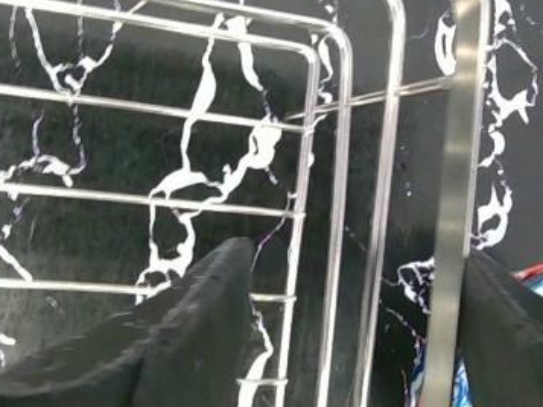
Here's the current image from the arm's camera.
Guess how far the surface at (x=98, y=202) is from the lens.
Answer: ~22.4 cm.
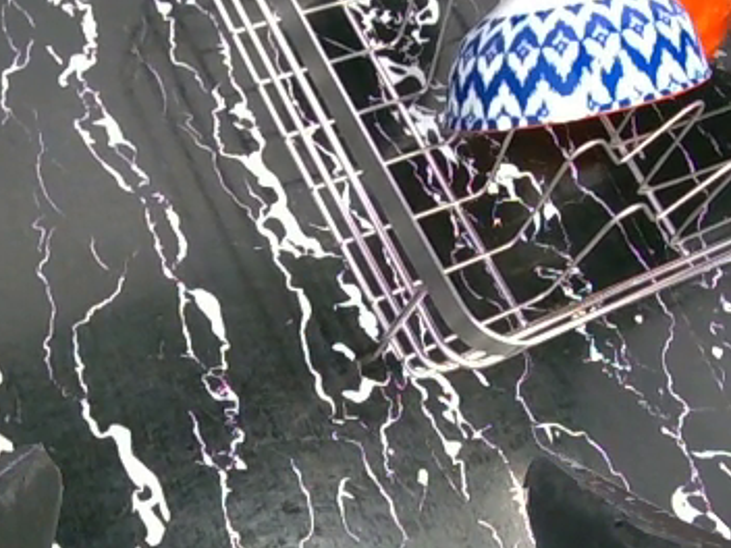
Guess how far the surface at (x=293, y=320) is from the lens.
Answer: ~37.5 cm.
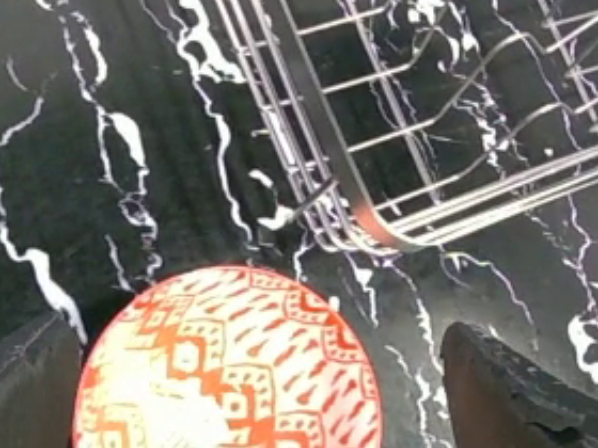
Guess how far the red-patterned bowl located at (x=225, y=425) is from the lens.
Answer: ~29.6 cm.
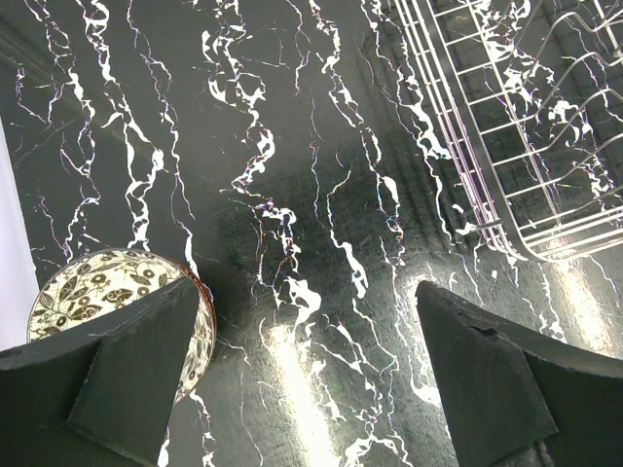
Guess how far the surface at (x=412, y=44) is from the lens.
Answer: ~37.3 cm.
